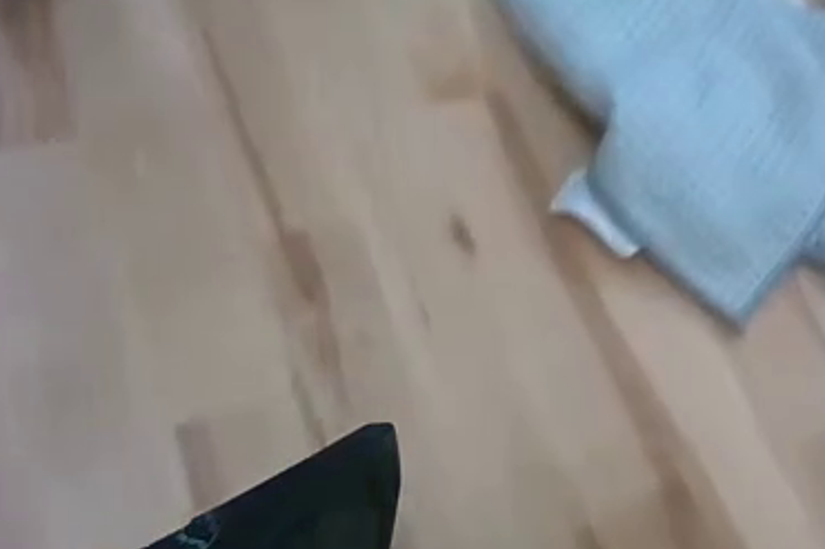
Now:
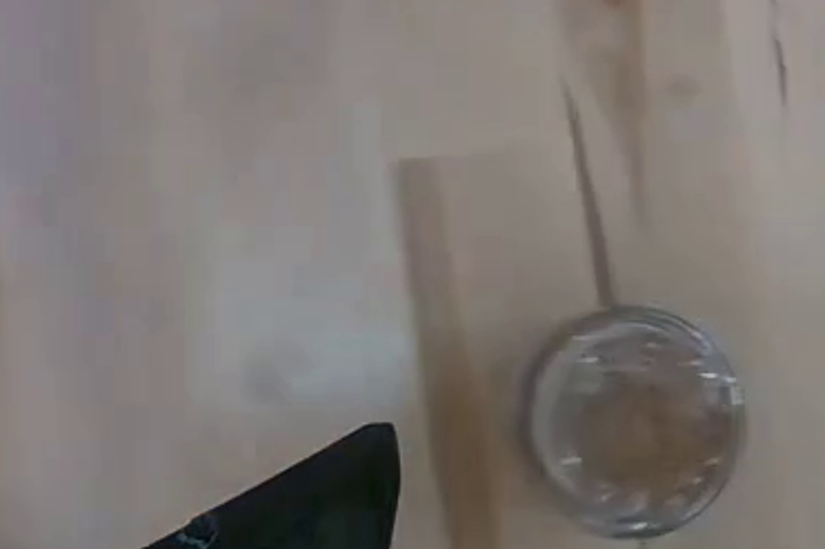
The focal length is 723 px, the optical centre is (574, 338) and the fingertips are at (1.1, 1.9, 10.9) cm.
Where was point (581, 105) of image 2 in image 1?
[298, 363]
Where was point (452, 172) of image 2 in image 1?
[218, 424]
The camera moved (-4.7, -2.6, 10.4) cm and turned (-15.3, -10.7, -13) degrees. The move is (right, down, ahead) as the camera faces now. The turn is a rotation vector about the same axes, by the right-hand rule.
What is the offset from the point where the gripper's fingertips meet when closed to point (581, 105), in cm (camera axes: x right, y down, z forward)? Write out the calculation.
In image 1: (298, 363)
Lens distortion: small
Corrected for the turn = (298, 363) rotated by (15.3, 10.7, 13) degrees = (460, 124)
Shift in x = 460 − 581 = -121 px
Pixels from centre = 460 − 574 = -114 px
Depth = (focal length × move right − pixels from centre × move ahead) ÷ shift = (723 × (-4.7) − (-114) × 10.4) ÷ (-121) = (-3398.1 − (-1185.6)) ÷ (-121) = -2212.5 ÷ (-121) = 18.3 cm
Right of the camera = (x − centre x) × depth ÷ focal length = (581 − 574) × 18.3 ÷ 723 = 0.2 cm
Down from the camera = (y − centre y) × depth ÷ focal length = (105 − 338) × 18.3 ÷ 723 = -5.9 cm
Offset = (right, down, depth) − fingertips = (0.2, -5.9, 18.3) − (1.1, 1.9, 10.9) = (-0.9, -7.8, 7.4) cm
Between the fingers? no
